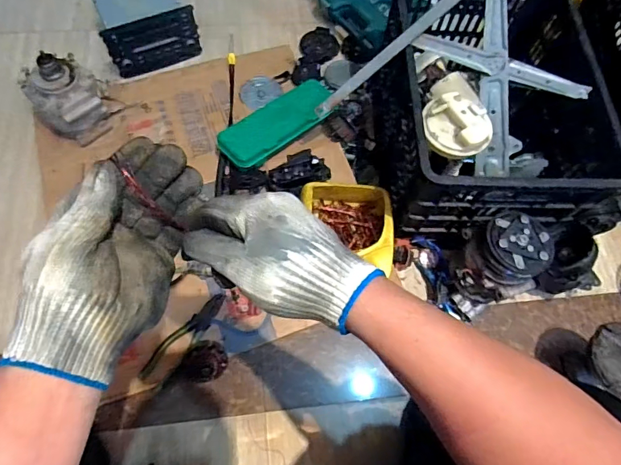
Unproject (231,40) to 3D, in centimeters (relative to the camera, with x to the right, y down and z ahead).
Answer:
(-20.2, -49.0, 110.0)

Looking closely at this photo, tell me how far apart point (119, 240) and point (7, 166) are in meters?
0.838

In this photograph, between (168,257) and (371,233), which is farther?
(371,233)

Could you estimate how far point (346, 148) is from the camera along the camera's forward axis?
968 mm

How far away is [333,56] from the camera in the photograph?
1.128 meters

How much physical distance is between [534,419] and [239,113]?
0.900 m

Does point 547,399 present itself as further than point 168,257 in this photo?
No

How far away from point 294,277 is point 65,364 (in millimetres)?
147

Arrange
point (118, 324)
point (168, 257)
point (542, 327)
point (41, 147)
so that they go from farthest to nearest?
1. point (41, 147)
2. point (542, 327)
3. point (168, 257)
4. point (118, 324)

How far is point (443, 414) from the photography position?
26.7 centimetres

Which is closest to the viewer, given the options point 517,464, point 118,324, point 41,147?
point 517,464

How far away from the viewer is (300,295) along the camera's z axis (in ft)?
0.905

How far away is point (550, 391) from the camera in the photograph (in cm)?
25.9

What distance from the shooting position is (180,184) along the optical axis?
32.1 centimetres

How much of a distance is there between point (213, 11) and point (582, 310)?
1127 mm

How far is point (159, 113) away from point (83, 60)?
0.846ft

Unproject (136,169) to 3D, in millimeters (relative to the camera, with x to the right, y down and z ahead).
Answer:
(-123, -45, 306)

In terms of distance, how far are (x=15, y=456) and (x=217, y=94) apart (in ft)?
2.976

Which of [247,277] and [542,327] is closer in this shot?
[247,277]

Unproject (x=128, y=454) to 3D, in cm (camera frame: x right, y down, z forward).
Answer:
(-30.4, 37.2, 72.2)

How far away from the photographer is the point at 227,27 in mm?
1121

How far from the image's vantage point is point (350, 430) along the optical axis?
0.756 metres

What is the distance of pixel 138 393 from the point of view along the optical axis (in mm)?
750
